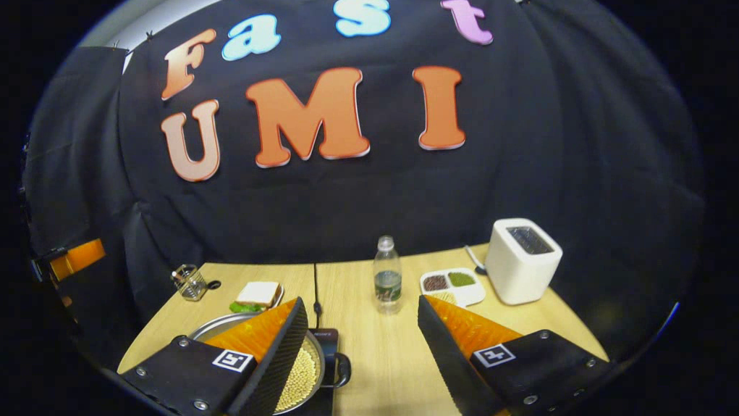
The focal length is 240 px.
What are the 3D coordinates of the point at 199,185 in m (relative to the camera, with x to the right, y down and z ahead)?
(-0.613, -0.086, 0.673)

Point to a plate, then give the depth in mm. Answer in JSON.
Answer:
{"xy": [280, 293], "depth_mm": 574}

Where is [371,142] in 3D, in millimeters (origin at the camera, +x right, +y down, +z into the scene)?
(8, -229, 691)

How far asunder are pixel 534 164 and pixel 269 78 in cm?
105.2

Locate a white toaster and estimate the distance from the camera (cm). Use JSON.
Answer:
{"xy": [522, 268], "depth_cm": 40.6}

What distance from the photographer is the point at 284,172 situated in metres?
0.688

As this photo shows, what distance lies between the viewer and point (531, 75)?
63.7 centimetres

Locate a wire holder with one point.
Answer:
(188, 283)

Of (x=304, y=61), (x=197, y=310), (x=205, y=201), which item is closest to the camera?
(x=197, y=310)

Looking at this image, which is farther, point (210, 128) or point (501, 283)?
point (210, 128)

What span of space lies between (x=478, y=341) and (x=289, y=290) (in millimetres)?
622

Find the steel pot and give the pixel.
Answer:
(205,328)

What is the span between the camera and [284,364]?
0.278 ft

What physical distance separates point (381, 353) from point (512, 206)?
0.780 meters

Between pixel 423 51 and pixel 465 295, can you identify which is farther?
pixel 423 51

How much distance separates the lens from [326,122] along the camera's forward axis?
649mm

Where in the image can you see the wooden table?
[392,384]

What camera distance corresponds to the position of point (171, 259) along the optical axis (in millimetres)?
759

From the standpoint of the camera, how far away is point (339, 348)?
1.327ft

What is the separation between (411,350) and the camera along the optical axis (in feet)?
1.261

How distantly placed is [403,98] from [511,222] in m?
0.529

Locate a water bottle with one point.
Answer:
[388, 286]

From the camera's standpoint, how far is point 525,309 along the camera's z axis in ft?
1.373
